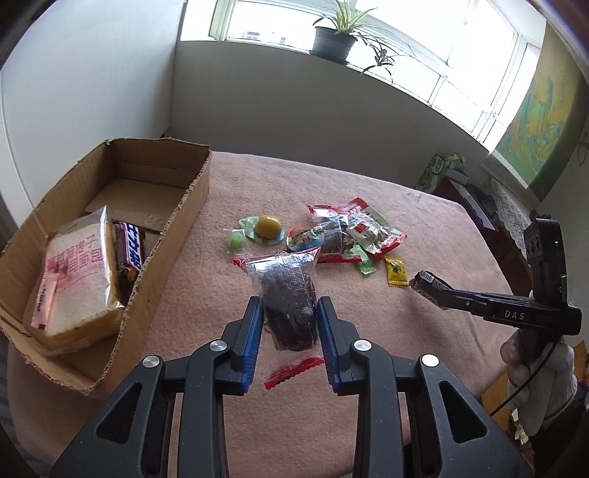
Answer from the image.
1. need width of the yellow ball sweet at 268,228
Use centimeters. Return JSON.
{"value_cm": 2.7}
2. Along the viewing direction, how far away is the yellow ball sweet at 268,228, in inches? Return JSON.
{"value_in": 9.5}
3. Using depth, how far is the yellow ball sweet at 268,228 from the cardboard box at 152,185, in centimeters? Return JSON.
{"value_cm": 17.0}
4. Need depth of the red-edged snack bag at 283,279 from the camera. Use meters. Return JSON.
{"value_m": 0.115}
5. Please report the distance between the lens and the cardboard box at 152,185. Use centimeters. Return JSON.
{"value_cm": 25.1}
